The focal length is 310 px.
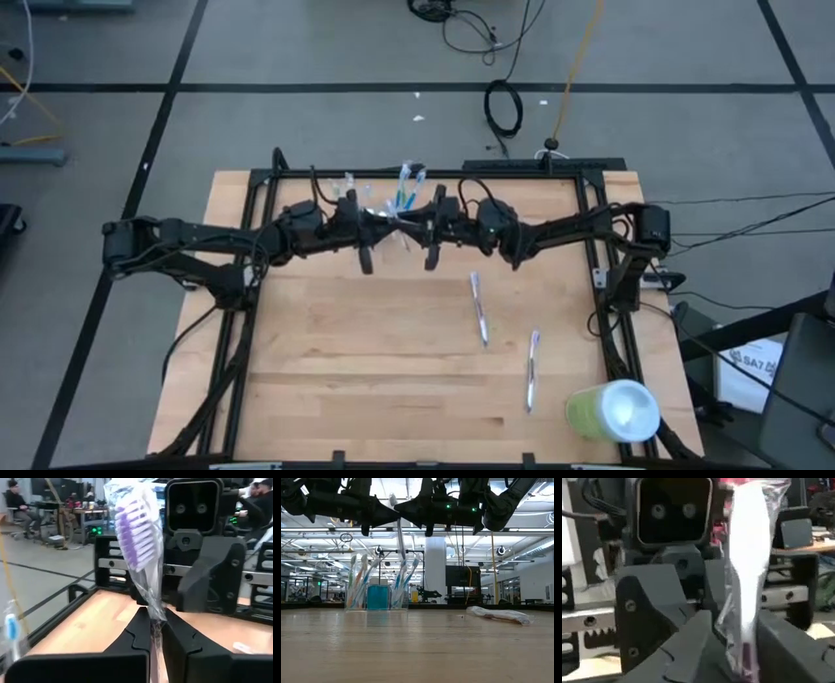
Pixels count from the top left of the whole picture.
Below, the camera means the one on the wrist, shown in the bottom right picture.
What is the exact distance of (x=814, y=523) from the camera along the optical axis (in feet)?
8.607

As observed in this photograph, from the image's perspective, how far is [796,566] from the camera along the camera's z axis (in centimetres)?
19.6

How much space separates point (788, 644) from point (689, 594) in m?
0.105

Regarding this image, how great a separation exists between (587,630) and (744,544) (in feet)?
0.332

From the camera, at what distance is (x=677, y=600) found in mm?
146

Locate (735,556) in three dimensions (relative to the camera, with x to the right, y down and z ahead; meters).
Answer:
(0.013, -0.008, 0.106)

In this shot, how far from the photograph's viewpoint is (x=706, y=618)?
96 millimetres

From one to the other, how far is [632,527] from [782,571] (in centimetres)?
9.9

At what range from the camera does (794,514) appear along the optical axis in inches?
78.48

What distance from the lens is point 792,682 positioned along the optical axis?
72mm

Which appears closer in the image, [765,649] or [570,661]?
[765,649]

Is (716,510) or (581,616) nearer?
(581,616)

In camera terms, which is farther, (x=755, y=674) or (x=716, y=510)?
(x=716, y=510)

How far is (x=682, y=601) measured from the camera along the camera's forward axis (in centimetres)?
14.6

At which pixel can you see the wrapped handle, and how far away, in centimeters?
(741, 610), 10.2 centimeters

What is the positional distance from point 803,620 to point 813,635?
0.457 meters

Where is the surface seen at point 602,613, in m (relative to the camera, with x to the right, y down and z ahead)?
(-0.051, 0.017, 0.161)

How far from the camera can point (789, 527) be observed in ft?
6.533
